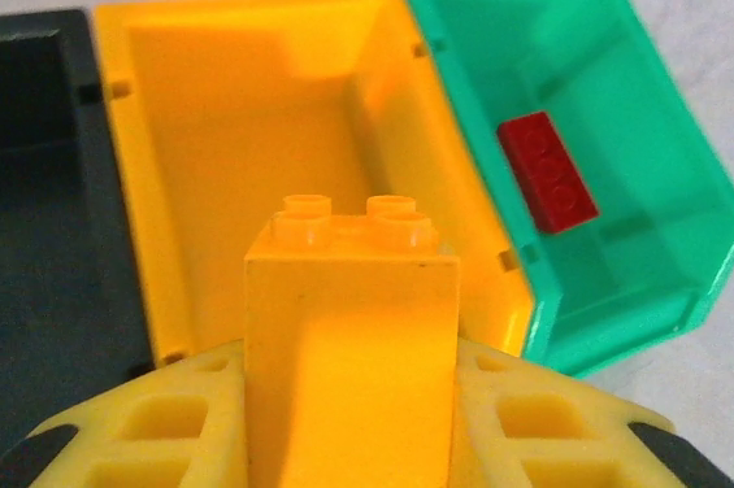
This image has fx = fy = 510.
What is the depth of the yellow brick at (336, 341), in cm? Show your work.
Actual size ≈ 3.0 cm
Edges: (246, 341), (456, 341)
Size in the image = 456 - 246 = 210 px
Distance from the camera = focal length × actual size / size in the image = 510 × 3.0 / 210 = 7.3 cm
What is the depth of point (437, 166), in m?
0.193
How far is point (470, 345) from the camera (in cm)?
8.6
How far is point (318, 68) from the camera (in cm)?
23.8
